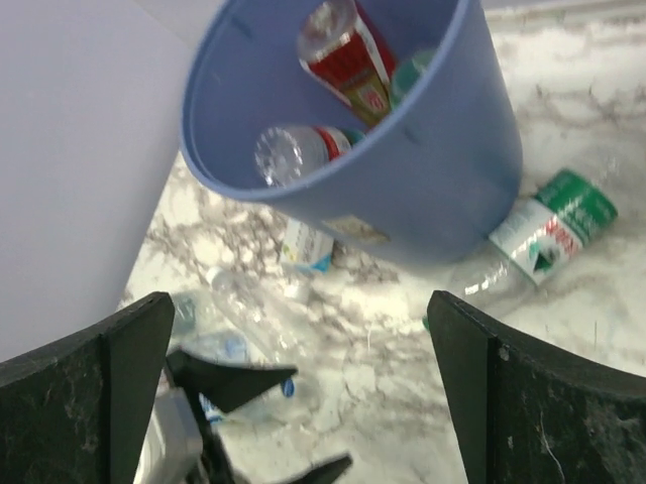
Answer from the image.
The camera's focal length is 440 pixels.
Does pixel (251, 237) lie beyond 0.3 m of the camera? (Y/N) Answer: Y
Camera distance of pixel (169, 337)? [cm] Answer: That's 14.2 cm.
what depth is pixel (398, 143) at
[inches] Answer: Depth: 9.8 in.
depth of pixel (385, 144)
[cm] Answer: It's roughly 24.4 cm from the lens.
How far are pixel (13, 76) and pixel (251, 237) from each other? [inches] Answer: I'd say 18.0 in.
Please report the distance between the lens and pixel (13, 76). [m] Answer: Roughly 0.678 m.
